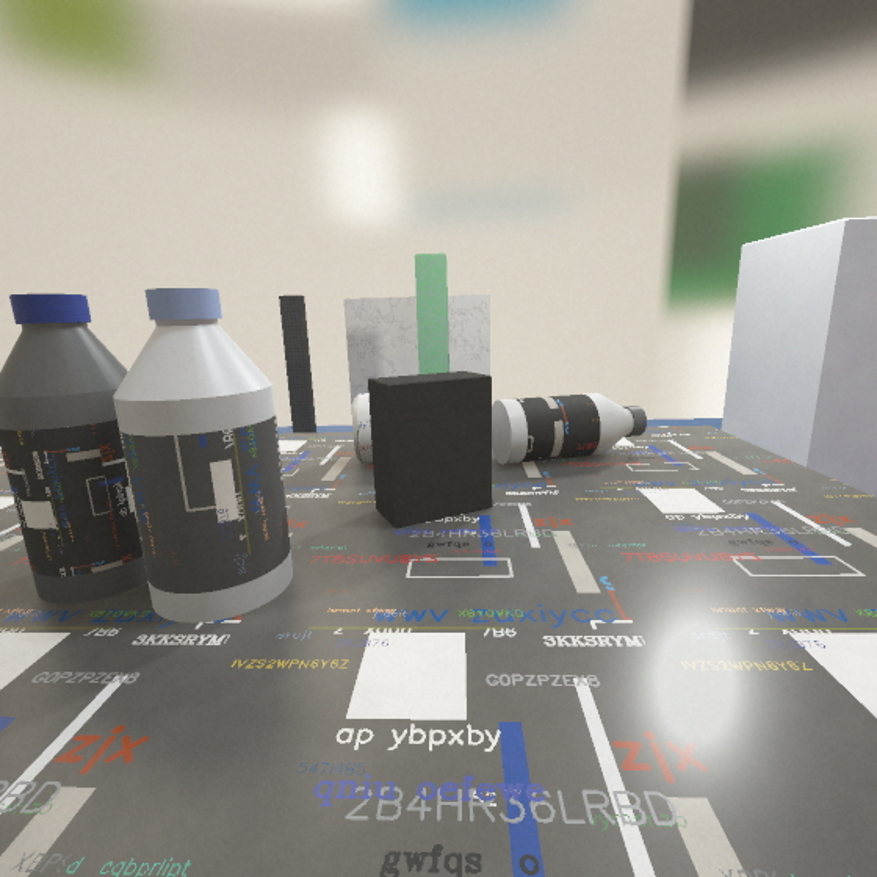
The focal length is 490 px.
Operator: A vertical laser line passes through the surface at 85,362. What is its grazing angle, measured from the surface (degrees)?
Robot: 31 deg
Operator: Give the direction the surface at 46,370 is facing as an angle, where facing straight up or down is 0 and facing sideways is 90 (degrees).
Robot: 59 deg
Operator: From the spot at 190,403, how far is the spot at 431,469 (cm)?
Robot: 15.8 cm
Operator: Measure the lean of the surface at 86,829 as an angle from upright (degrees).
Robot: 90 deg
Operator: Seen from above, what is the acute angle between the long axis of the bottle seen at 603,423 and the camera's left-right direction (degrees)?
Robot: 13 deg
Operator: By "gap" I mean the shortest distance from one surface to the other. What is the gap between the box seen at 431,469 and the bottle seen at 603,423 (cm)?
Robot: 6.3 cm
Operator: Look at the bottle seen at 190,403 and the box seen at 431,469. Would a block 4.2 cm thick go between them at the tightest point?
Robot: yes
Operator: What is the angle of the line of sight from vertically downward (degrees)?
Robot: 76 deg
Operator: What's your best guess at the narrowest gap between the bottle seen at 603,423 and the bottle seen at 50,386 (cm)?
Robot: 26.6 cm
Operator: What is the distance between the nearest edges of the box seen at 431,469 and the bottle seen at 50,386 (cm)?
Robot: 13.1 cm
